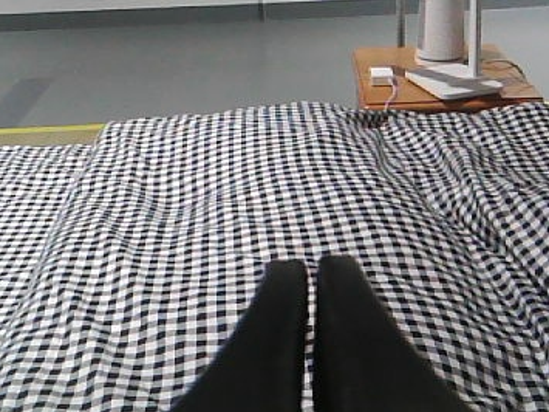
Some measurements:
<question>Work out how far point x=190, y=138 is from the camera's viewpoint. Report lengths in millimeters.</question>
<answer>It's 1336 millimeters away.</answer>
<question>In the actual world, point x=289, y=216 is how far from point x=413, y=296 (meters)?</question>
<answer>approx 0.250 meters</answer>
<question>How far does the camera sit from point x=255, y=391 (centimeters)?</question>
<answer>Estimated at 8.0 centimeters.</answer>
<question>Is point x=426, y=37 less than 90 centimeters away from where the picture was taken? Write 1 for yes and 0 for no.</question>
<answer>0</answer>
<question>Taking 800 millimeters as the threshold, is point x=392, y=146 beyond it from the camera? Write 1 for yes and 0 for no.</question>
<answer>1</answer>
